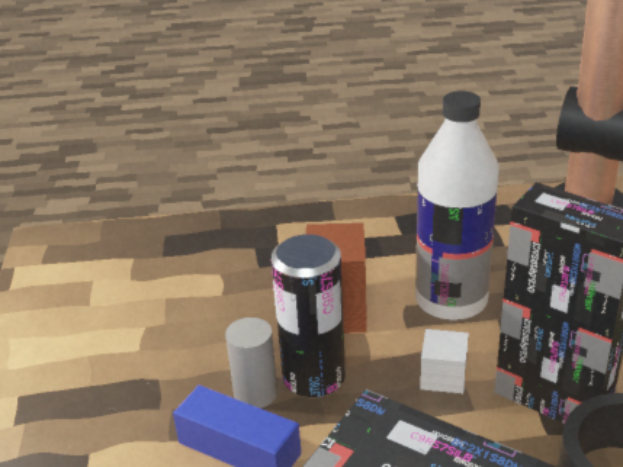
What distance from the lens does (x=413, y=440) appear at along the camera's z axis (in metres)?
0.675

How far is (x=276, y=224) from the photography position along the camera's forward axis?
97.6cm

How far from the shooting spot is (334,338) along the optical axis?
0.733m

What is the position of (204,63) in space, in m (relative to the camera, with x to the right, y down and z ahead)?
(-0.318, -0.505, 2.795)

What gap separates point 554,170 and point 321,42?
96.3 centimetres

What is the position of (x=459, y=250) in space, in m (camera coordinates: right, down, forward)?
(0.126, 0.014, 0.792)

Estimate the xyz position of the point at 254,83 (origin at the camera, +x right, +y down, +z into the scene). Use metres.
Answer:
(-0.160, -0.426, 2.669)

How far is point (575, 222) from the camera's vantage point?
0.631 meters

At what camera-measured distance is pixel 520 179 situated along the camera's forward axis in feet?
7.183

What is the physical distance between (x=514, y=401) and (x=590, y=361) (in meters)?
0.090

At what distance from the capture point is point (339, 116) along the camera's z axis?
2.483 meters

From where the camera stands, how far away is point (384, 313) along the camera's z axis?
84.8 centimetres

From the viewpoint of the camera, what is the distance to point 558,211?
64.3 cm

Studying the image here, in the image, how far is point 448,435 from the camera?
67.6cm

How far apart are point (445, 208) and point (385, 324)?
0.426ft
